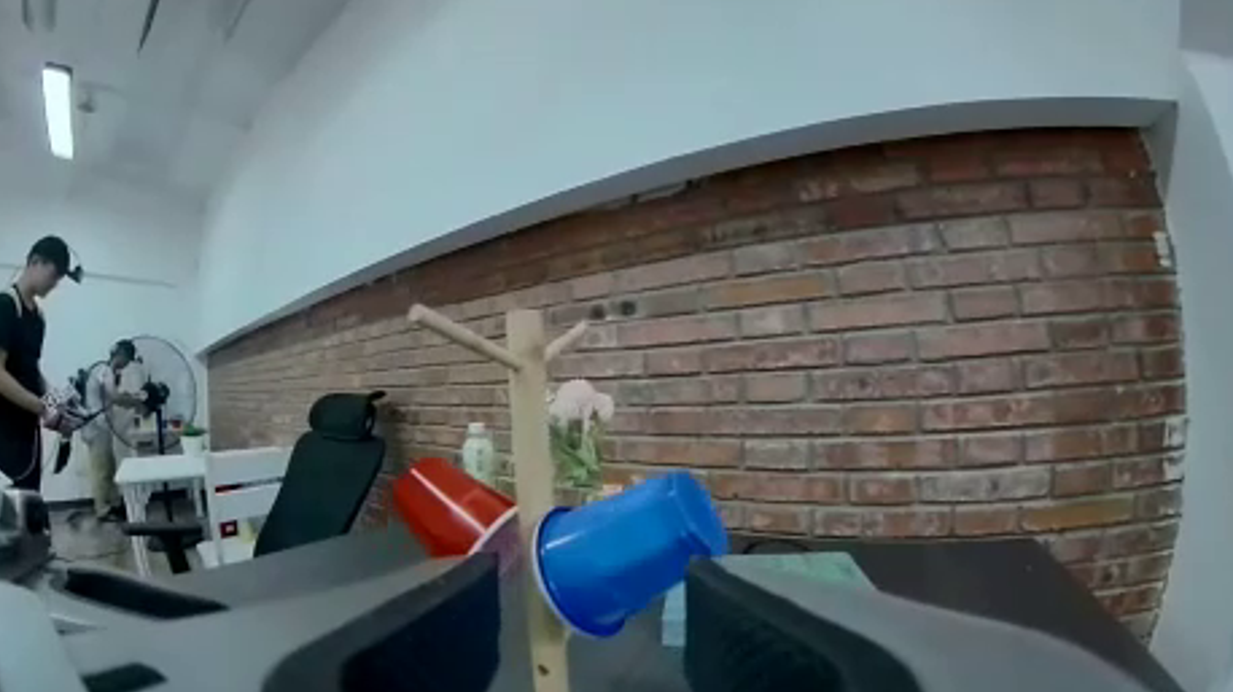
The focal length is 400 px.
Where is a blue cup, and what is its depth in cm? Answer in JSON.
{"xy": [609, 556], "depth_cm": 17.5}
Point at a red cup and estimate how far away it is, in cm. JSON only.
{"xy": [453, 512], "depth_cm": 22.2}
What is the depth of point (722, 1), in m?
0.584
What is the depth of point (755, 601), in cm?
7.6
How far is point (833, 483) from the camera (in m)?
0.610
